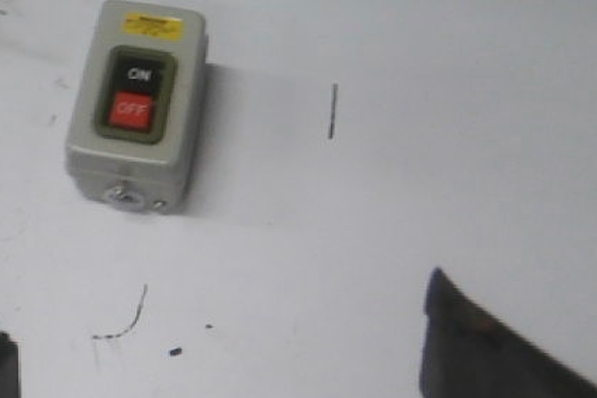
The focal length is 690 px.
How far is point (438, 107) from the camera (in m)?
0.397
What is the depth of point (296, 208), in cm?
36.4
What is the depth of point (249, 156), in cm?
37.8
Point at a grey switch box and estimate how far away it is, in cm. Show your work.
Pixel: (135, 123)
Opposite edges: (118, 207), (156, 6)
Apparent size = √((156 - 118)² + (207 - 6)²) = 205 px
Physical size ≈ 10.5 cm
Depth = focal length × physical size / apparent size = 690 × 10.5 / 205 = 35.3 cm
